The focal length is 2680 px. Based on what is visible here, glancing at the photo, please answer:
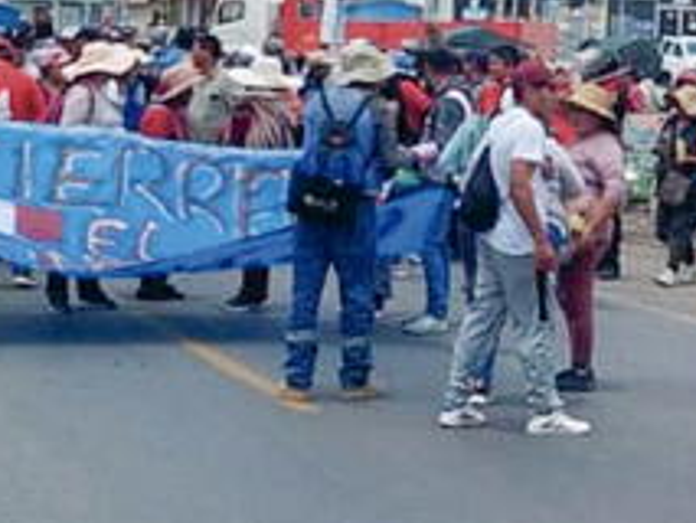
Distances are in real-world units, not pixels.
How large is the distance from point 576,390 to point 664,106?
14.3 m

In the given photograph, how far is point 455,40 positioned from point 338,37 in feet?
19.6

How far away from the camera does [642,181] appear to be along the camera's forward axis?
28.9 metres

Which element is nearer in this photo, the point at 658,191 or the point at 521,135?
the point at 521,135

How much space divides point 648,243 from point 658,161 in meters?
1.83

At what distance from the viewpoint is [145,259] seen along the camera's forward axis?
51.7 ft

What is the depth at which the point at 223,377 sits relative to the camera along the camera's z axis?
1414 centimetres

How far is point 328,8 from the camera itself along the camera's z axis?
115 ft

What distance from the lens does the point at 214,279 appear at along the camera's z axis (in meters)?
19.6

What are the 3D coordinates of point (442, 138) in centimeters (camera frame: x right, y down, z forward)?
(68, -88, 1930)

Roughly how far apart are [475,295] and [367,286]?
832 mm

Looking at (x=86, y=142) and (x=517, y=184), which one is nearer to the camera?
(x=517, y=184)

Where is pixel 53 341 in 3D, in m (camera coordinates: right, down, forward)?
(-1.69, 0.46, 15.39)

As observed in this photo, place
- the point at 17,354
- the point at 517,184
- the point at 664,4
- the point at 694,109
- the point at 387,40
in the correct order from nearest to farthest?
the point at 517,184, the point at 17,354, the point at 694,109, the point at 387,40, the point at 664,4

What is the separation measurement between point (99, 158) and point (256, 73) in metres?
1.89

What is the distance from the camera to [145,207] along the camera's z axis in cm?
1577

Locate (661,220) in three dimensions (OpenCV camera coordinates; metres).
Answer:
(2.84, -0.38, 24.70)

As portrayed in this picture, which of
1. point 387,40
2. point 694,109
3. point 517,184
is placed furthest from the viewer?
point 387,40

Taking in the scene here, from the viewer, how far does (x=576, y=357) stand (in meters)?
14.4

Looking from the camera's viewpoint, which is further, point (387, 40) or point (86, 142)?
point (387, 40)

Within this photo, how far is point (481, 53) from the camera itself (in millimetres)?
24089

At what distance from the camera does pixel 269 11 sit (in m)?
59.3

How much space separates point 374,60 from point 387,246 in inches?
97.1
